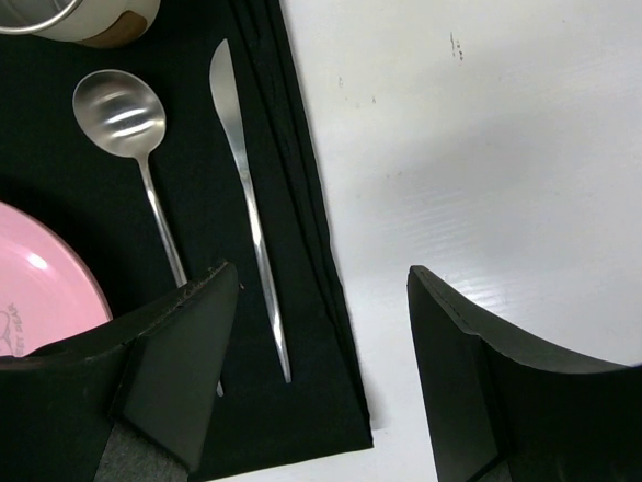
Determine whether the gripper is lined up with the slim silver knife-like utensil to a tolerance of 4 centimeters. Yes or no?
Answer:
no
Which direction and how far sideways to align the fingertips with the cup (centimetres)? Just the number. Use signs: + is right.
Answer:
-9.8
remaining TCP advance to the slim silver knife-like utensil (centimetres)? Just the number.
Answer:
14.5
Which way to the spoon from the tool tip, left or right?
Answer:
left
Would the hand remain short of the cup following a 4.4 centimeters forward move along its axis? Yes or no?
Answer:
yes
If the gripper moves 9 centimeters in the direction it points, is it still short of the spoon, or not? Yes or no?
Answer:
yes
